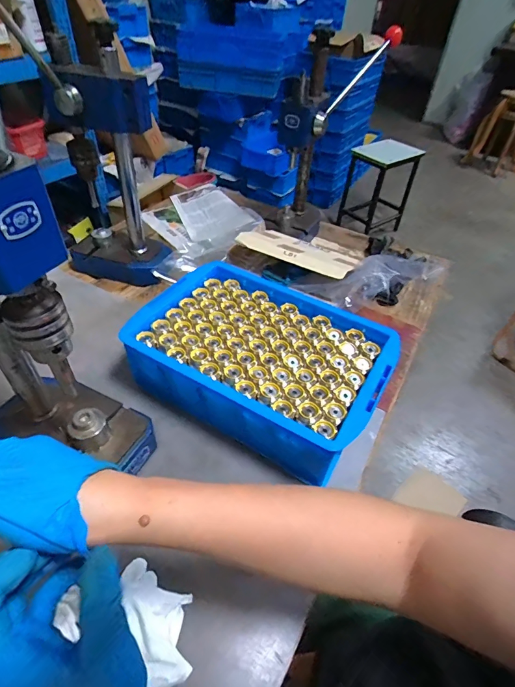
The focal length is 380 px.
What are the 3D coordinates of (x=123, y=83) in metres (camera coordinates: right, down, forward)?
(-0.210, -0.409, 0.599)

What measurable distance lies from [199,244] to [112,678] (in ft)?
2.803

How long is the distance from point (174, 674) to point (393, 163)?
1915mm

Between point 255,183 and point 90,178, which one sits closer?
point 90,178

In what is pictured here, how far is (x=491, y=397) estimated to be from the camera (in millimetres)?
1394

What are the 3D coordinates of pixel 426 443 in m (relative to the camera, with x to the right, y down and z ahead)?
(0.559, 0.331, 1.261)

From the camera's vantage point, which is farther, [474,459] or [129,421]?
[474,459]

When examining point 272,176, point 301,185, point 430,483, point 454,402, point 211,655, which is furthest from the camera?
point 272,176

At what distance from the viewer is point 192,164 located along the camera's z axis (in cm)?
220.2

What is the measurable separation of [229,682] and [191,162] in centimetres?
230.8

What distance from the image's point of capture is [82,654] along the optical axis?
0.199m

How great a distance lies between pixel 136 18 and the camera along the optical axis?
1.568 m

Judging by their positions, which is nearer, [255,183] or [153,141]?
[153,141]

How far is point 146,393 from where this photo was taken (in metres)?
0.592

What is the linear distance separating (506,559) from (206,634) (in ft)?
0.989

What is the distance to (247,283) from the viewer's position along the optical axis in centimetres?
66.8

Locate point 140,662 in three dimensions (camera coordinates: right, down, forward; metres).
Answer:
(-0.067, 0.181, 0.216)

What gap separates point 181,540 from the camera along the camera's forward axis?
236 mm

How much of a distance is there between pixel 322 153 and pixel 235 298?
6.156 ft

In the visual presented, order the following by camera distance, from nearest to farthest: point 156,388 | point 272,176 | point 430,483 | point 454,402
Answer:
point 156,388 → point 430,483 → point 454,402 → point 272,176

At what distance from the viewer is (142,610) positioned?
0.365 meters

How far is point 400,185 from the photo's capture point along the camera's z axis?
197.9cm

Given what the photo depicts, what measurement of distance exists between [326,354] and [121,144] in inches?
20.16
